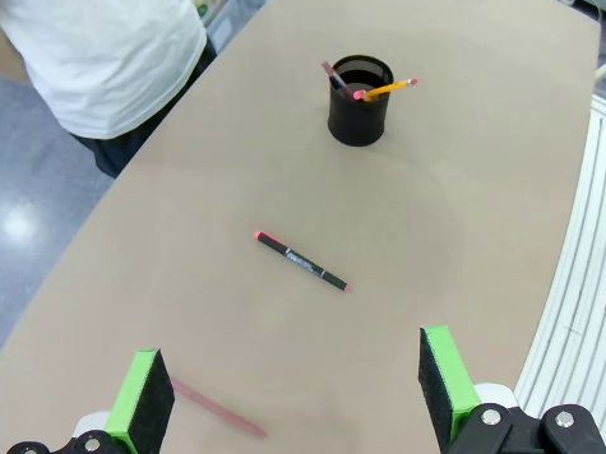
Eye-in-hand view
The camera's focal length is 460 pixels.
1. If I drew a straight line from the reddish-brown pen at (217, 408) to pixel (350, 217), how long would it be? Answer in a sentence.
Going straight from the reddish-brown pen at (217, 408) to pixel (350, 217) covers 292 mm.
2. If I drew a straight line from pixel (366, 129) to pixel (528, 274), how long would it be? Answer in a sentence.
Going straight from pixel (366, 129) to pixel (528, 274) covers 293 mm.
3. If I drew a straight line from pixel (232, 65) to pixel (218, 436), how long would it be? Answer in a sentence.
Going straight from pixel (232, 65) to pixel (218, 436) covers 552 mm.
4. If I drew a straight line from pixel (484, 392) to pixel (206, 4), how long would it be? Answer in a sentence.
Going straight from pixel (484, 392) to pixel (206, 4) covers 2054 mm.
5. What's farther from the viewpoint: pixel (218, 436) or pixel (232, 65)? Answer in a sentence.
Of pixel (218, 436) and pixel (232, 65), the one with the larger depth is pixel (232, 65).
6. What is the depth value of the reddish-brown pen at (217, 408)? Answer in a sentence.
The reddish-brown pen at (217, 408) sits 503 mm from the camera.
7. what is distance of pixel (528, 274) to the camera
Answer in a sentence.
The camera is separated from pixel (528, 274) by 563 mm.
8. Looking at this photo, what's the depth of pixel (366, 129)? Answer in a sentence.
The distance from the camera to pixel (366, 129) comes out to 613 mm.
